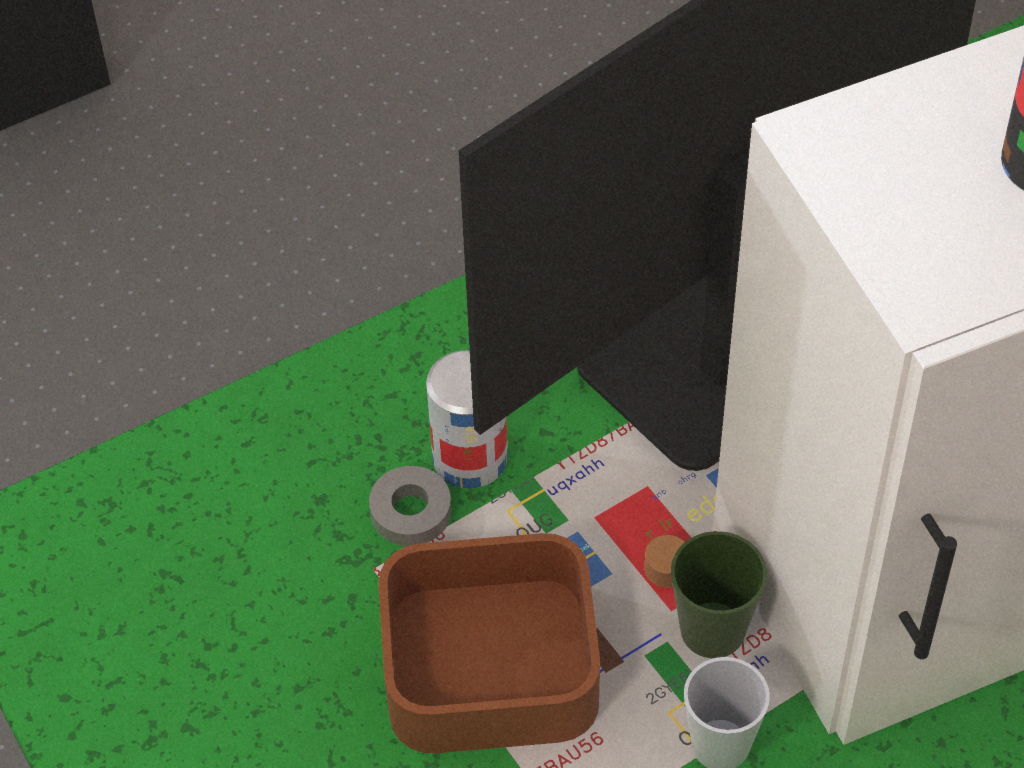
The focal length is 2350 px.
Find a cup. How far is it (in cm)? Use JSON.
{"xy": [725, 708], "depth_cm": 189.5}
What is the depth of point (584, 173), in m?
1.748
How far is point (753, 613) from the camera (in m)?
1.903
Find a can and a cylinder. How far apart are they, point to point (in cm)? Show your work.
Can: at (456, 430), depth ≈ 197.1 cm
Cylinder: at (661, 559), depth ≈ 197.3 cm
Difference across the image ≈ 20.4 cm
Depth difference = 197.3 - 197.1 = 0.2 cm
Straight-line distance = √(difference across the image² + depth difference²) = √(20.4² + 0.2²) = 20.4 cm
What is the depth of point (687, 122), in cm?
180.4
